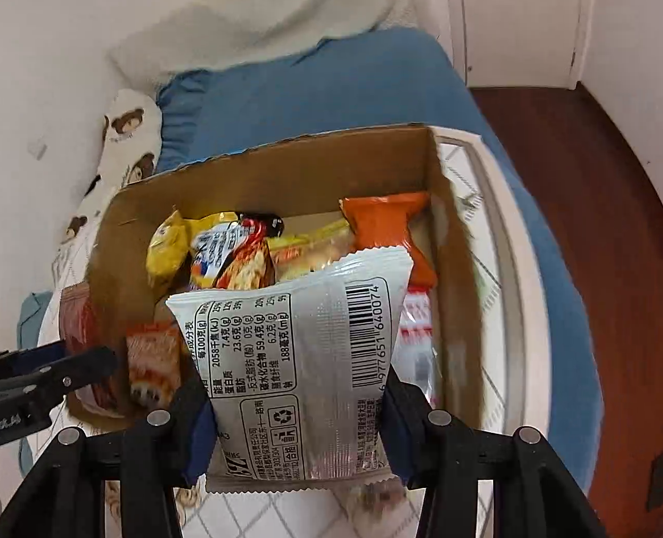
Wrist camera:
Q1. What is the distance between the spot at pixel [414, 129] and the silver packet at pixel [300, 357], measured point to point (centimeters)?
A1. ~22.1cm

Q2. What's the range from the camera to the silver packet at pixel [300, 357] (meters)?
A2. 0.091m from the camera.

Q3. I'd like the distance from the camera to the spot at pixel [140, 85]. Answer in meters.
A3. Approximately 1.296m.

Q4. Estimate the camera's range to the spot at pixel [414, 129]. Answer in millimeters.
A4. The spot at pixel [414, 129] sits about 241mm away.

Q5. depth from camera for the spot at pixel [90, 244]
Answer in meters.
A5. It's about 0.421m away.

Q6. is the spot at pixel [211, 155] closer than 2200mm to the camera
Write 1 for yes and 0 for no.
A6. 1

